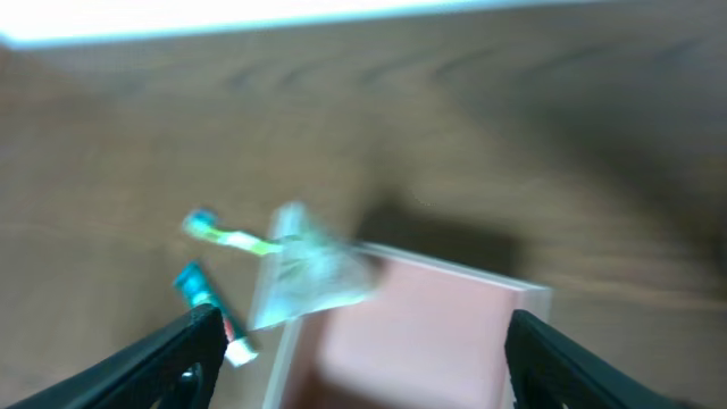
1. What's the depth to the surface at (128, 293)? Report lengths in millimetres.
494 millimetres
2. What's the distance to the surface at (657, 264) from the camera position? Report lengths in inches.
13.7 inches
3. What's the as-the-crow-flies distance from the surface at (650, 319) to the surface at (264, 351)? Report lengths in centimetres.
39.6 centimetres
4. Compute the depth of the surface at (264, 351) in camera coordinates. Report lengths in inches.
16.8 inches
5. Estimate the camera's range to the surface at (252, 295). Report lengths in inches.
17.6 inches
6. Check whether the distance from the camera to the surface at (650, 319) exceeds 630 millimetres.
no
